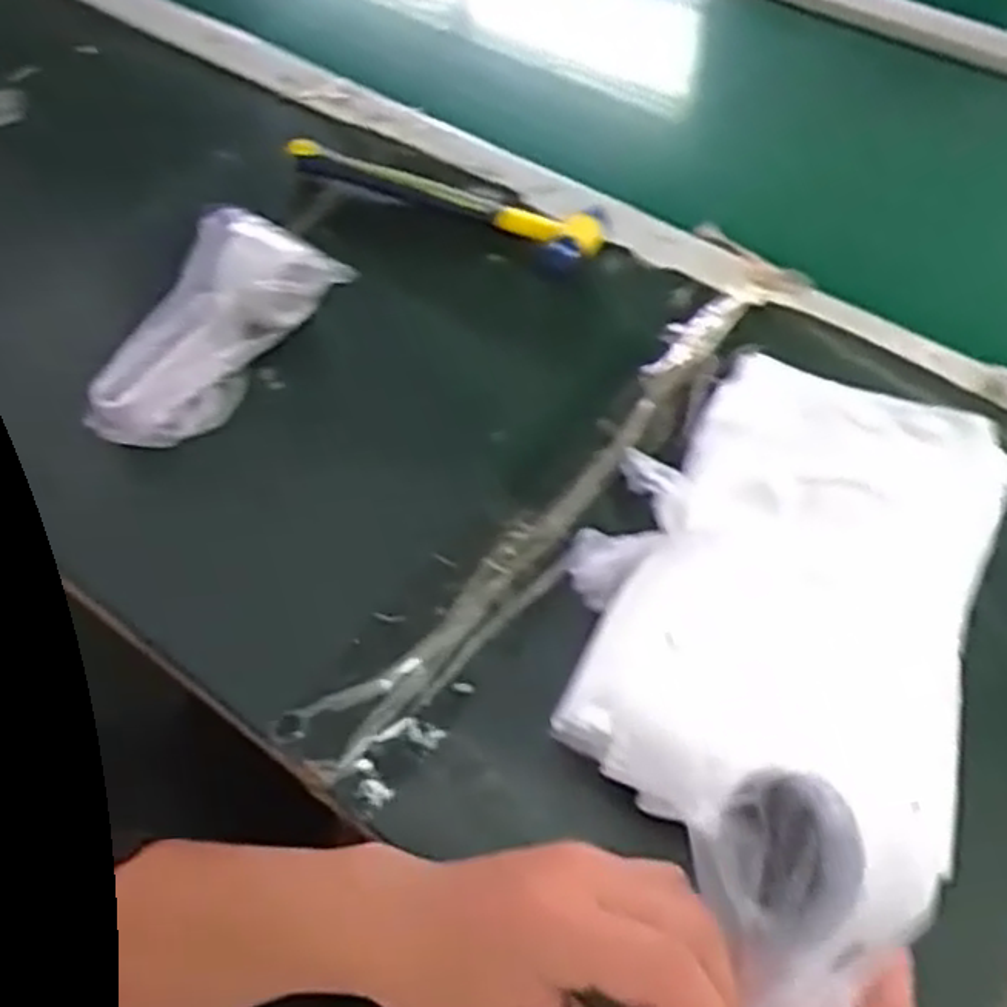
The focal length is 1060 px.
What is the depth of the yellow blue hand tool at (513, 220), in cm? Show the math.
Opposite edges: (298, 168), (605, 244)
Real size parallel to the image plane ~ 22.2 cm
Size in pixels = sqrt((605 - 298)**2 + (244 - 168)**2) = 316 px
Distance = focal length * real size / size in pixels = 1060 * 22.2 / 316 = 74.5 cm
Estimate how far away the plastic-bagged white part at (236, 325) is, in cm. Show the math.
Opposite edges: (290, 232), (104, 440)
Real size parallel to the image plane ~ 17.9 cm
Size in pixels = sqrt((290 - 104)**2 + (440 - 232)**2) = 279 px
Distance = focal length * real size / size in pixels = 1060 * 17.9 / 279 = 68.0 cm
